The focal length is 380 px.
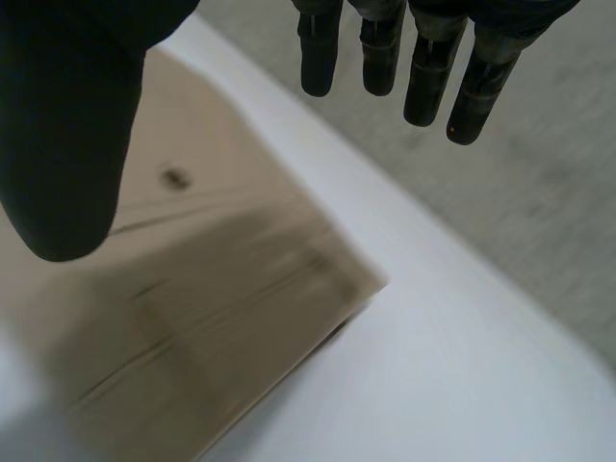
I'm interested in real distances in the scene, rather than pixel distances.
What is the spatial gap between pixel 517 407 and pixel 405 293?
136 mm

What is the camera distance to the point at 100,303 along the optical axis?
6.88 inches

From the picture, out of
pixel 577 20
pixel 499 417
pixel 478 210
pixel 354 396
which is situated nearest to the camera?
pixel 354 396

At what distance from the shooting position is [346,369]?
242 mm

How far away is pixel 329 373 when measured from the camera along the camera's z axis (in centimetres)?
23.0

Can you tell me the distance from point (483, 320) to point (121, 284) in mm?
397

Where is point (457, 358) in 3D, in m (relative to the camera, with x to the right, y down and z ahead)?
(0.135, 0.115, 0.333)

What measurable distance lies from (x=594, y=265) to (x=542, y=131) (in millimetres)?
204

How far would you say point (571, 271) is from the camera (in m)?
0.55

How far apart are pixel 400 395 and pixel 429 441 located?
31 millimetres

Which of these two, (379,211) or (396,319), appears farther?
(379,211)

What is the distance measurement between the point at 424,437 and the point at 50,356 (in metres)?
0.21

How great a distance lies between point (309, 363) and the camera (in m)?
0.23

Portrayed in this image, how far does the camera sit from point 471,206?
586mm

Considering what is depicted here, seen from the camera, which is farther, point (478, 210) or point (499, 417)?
point (478, 210)

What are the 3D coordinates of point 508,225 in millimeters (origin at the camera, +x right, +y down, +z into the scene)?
(308, -3, 569)

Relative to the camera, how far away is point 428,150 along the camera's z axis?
593 millimetres

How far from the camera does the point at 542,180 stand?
535mm

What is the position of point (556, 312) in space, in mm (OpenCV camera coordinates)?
(382, 128, 570)

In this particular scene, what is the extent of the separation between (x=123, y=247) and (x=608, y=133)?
0.58m

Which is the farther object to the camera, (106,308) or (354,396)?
(354,396)

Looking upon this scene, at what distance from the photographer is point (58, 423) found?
0.450 feet

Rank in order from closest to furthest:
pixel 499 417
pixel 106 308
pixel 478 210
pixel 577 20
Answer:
pixel 106 308 < pixel 499 417 < pixel 577 20 < pixel 478 210
